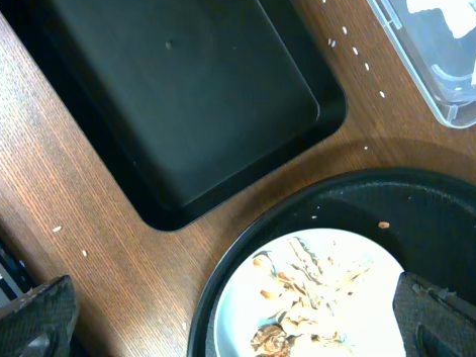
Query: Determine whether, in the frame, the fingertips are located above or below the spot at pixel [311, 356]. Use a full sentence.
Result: In the frame, the fingertips are above the spot at pixel [311, 356].
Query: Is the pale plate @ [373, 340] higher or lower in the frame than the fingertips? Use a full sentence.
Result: The pale plate @ [373, 340] is lower in the frame.
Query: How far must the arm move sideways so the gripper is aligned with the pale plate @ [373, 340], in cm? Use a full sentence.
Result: The horizontal offset in the image from the tool tip to the pale plate @ [373, 340] is 13.2 cm right.
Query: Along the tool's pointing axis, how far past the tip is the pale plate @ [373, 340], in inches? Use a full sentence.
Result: Measured along the approach axis, the fingertips are short of the pale plate @ [373, 340] by 5.7 in.
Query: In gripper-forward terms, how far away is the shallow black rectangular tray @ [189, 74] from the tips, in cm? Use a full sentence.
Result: Looking down the gripper's axis, the fingertips are behind the shallow black rectangular tray @ [189, 74] by 22.4 cm.
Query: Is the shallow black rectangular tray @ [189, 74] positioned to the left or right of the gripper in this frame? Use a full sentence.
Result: Relative to my fingers, the shallow black rectangular tray @ [189, 74] is on my left.
